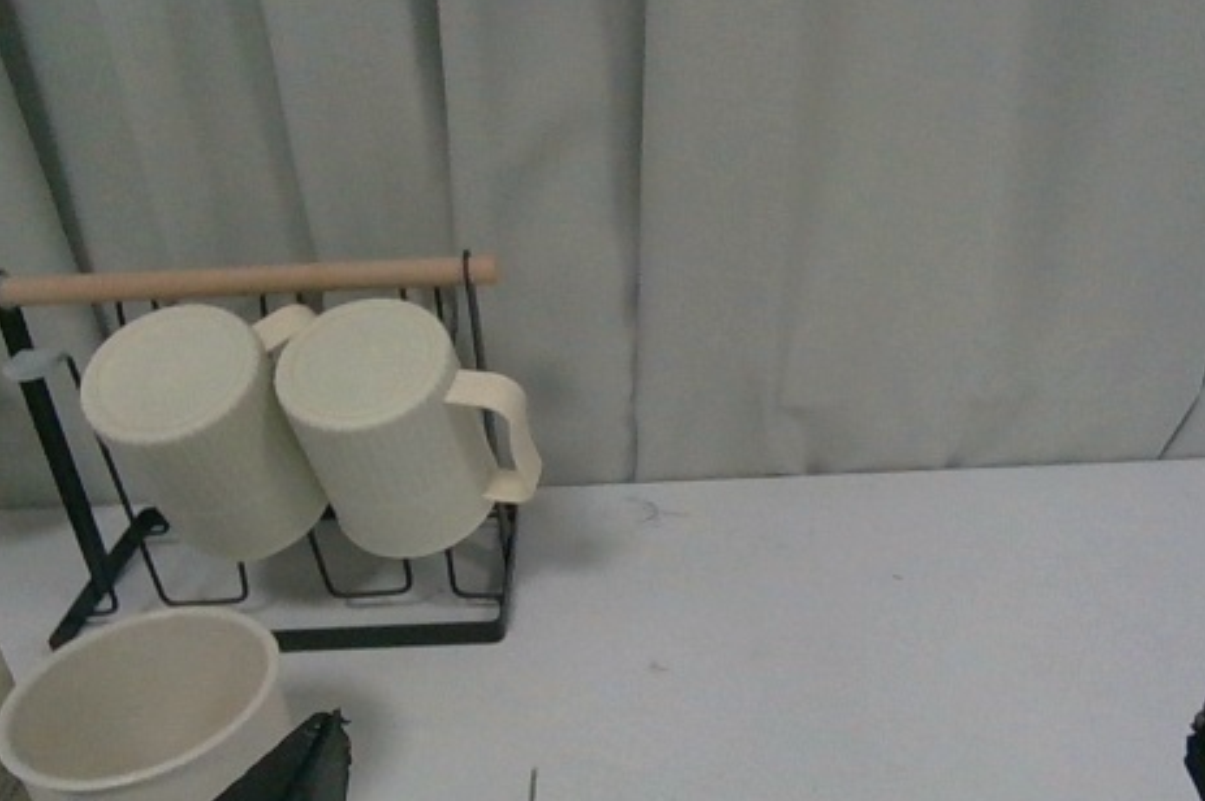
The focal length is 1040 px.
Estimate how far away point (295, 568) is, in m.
0.558
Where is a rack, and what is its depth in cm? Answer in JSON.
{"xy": [368, 609], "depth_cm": 53.3}
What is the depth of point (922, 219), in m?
0.540
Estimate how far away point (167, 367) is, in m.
0.425
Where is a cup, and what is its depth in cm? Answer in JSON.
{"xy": [378, 401], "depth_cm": 41.8}
